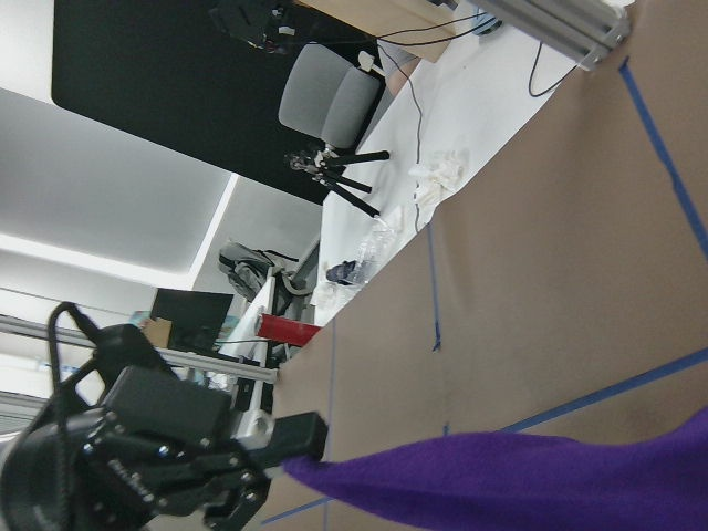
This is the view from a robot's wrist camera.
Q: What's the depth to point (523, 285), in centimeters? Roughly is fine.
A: 65 cm
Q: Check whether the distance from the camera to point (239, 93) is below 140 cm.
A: no
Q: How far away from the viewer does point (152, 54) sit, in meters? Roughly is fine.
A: 2.74 m
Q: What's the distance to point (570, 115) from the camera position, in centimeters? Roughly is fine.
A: 65 cm
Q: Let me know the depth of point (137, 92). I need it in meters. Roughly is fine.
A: 2.92 m
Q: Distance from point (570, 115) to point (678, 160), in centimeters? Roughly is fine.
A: 19 cm
